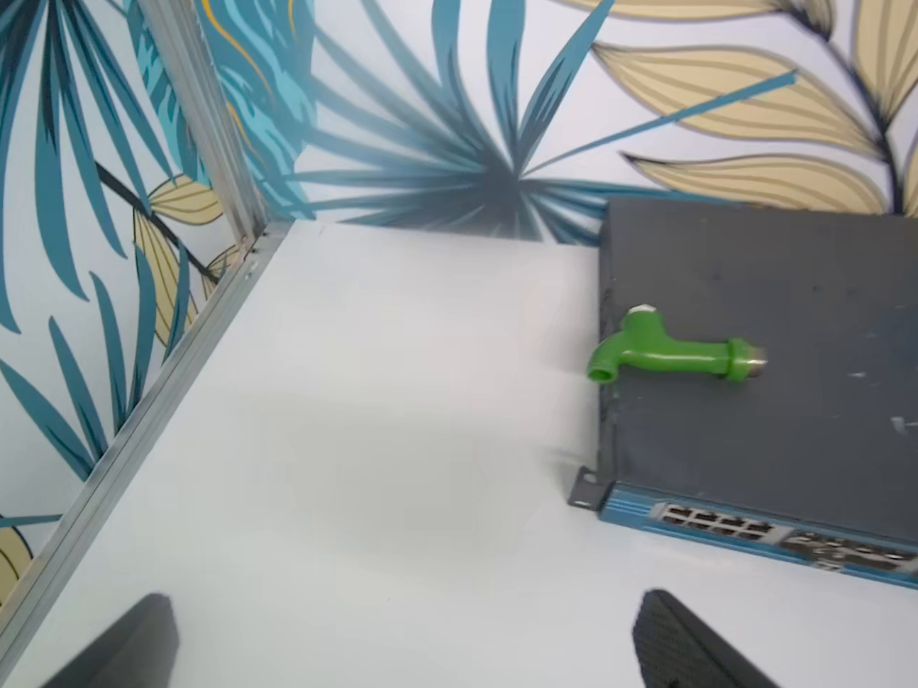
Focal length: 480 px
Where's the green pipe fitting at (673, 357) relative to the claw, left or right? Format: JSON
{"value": "right"}
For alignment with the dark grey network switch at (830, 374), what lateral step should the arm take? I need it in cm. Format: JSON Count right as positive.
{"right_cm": 28.5}
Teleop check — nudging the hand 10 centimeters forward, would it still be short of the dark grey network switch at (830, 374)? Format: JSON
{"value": true}
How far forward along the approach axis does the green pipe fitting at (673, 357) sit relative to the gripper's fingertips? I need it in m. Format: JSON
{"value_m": 0.214}
